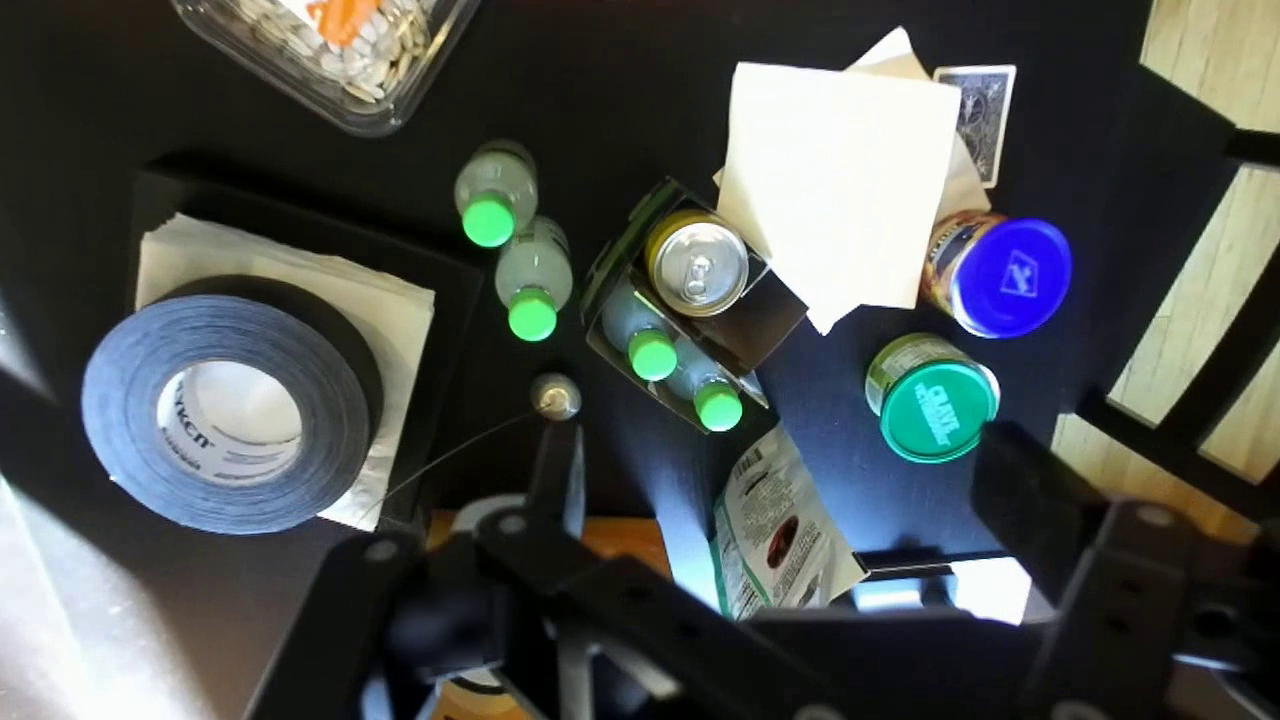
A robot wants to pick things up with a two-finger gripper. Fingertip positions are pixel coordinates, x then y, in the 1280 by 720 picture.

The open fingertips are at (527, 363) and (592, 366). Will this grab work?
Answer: No

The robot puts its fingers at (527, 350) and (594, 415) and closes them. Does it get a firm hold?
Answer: Yes

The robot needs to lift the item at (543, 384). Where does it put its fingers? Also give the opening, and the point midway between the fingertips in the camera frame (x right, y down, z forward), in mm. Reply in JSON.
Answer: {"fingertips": [[520, 355], [592, 417]], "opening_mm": 79, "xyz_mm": [-71, 18, 589]}

